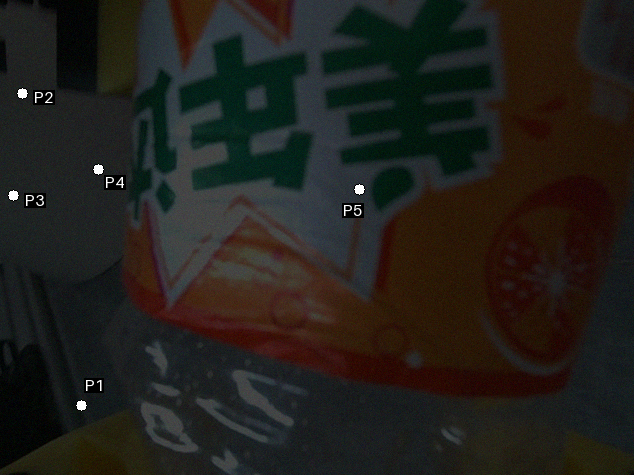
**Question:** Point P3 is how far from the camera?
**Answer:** 0.440 metres

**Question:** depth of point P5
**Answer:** 0.053 metres

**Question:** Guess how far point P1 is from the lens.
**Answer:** 0.454 metres

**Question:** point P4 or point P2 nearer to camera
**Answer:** Point P2

